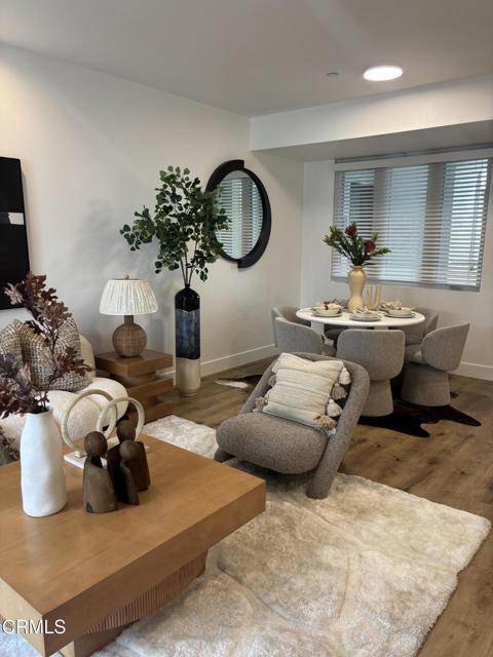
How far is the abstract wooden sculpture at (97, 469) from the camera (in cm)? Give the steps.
Edges: (89, 433), (102, 514)
Actual size ≈ 30.8 cm
Size in pixels = √((102 - 89)² + (514 - 433)²) = 82 px
Focal length ≈ 490 px
Distance = focal length × actual size / size in pixels = 490 × 30.8 / 82 = 184.0 cm
